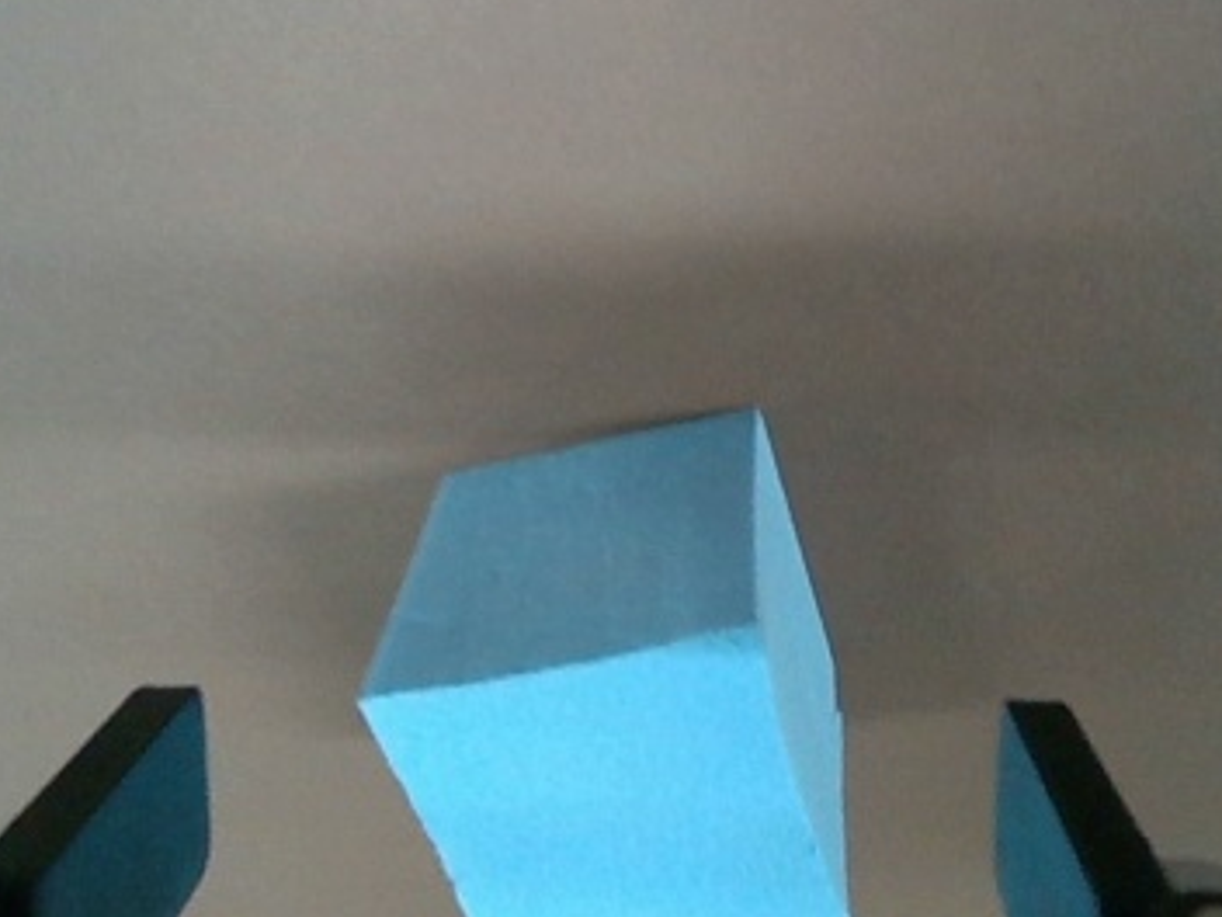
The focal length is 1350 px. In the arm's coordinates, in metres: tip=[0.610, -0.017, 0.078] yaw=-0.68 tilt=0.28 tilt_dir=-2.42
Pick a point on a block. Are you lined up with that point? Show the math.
Block: pixel (609, 724)
Spot straight below the gripper: (623, 641)
Gap right in the picture ≈ -0.001 m
Gap up in the picture ≈ -0.011 m
Picture right, in the arm's axes = (cos(yaw), sin(yaw)) = (cos(-0.68), sin(-0.68)) = (0.778, -0.629)
Picture up, in the arm's axes = (-sin(yaw), cos(yaw)) = (0.629, 0.778)
Move = gap right × picture right + gap up × picture up = -0.001 × (0.778, -0.629) + (-0.011) × (0.629, 0.778) = (-0.008, -0.008) m
Goal = tip + move = (0.610, -0.017) + (-0.008, -0.008) = (0.602, -0.025) m
Length of the move = √((-0.008)² + (-0.008)²) = 0.011 m
Lined up (within 0.02 m)? 0.011 < 0.02, so yes
